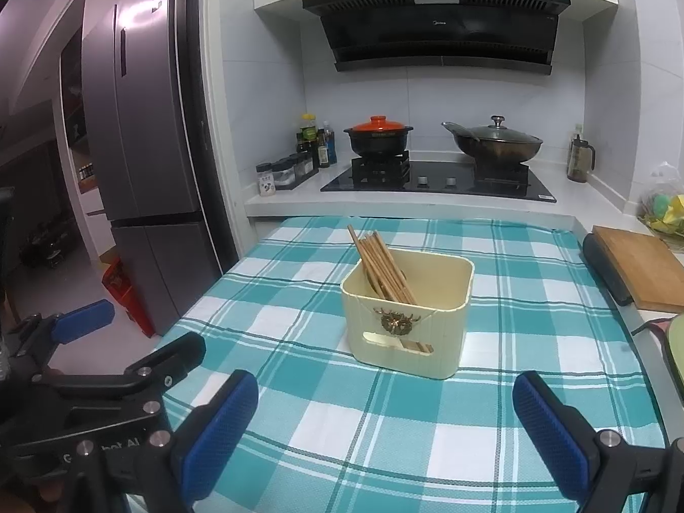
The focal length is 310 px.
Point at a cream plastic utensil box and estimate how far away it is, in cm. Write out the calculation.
Pixel: (384, 332)
Edge pixels: (343, 302), (466, 320)
Apparent span = sqrt((466 - 343)**2 + (320 - 302)**2) = 124 px
Actual span ~ 15.3 cm
Distance from the camera = focal length * actual span / apparent span = 310 * 15.3 / 124 = 38.2 cm
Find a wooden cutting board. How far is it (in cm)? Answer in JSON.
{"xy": [638, 254], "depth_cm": 50.0}
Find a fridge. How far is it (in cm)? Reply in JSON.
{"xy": [154, 252], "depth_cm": 113.7}
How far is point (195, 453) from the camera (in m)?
0.061
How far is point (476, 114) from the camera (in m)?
1.142
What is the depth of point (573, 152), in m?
1.016
